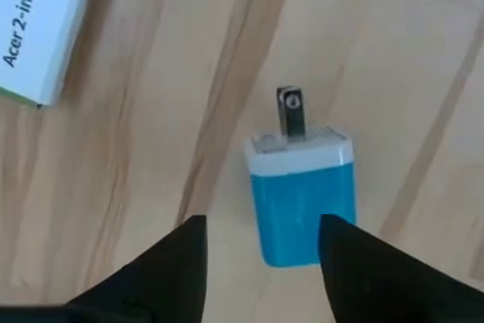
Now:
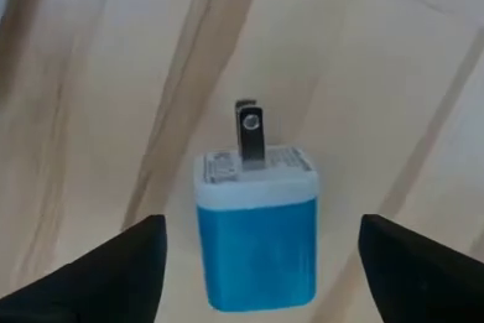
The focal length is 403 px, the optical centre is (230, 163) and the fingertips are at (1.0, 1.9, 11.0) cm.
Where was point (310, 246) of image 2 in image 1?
[349, 204]
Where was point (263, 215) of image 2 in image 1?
[307, 178]
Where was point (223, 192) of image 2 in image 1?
[272, 160]
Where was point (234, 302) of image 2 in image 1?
[286, 258]
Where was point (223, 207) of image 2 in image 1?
[273, 173]
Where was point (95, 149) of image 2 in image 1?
[155, 140]
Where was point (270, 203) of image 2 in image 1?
[313, 167]
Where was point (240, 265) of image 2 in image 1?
[290, 223]
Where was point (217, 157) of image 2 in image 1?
[263, 137]
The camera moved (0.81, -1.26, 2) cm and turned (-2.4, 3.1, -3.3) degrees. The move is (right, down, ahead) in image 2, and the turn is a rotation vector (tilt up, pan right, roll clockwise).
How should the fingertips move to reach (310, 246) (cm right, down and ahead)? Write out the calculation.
Match in image 1: (349, 204)
Lens distortion: small
Without the rotation = (349, 204) rotated by (2.4, -3.1, 3.3) degrees = (323, 193)
Shift in y = 193 - 246 = -53 px
Pixels from centre = 193 - 163 = 30 px
Depth = (focal length × move down - pixels from centre × move ahead) / shift = (403 × (-1.26) - 30 × 2) / (-53) = (-507.78 - 60) / (-53) = -567.78 / (-53) = 10.7 cm
Right of the camera = (x - centre x) × depth / focal length = (310 - 230) × 10.7 / 403 = 2.1 cm
Down from the camera = (y - centre y) × depth / focal length = (246 - 163) × 10.7 / 403 = 2.2 cm
Offset = (right, down, depth) - fingertips = (2.1, 2.2, 10.7) - (1.0, 1.9, 11.0) = (1.1, 0.3, -0.3) cm
Between the fingers? yes
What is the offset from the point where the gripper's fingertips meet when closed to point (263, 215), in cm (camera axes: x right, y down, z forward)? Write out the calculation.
Match in image 1: (307, 178)
Lens distortion: small
Without the rotation = (307, 178) rotated by (2.4, -3.1, 3.3) degrees = (284, 165)
Shift in y = 165 - 215 = -50 px
Pixels from centre = 165 - 163 = 2 px
Depth = (focal length × move down - pixels from centre × move ahead) / shift = (403 × (-1.26) - 2 × 2) / (-50) = (-507.78 - 4) / (-50) = -511.78 / (-50) = 10.2 cm
Right of the camera = (x - centre x) × depth / focal length = (263 - 230) × 10.2 / 403 = 0.8 cm
Down from the camera = (y - centre y) × depth / focal length = (215 - 163) × 10.2 / 403 = 1.3 cm
Offset = (right, down, depth) - fingertips = (0.8, 1.3, 10.2) - (1.0, 1.9, 11.0) = (-0.2, -0.6, -0.8) cm
Between the fingers? yes
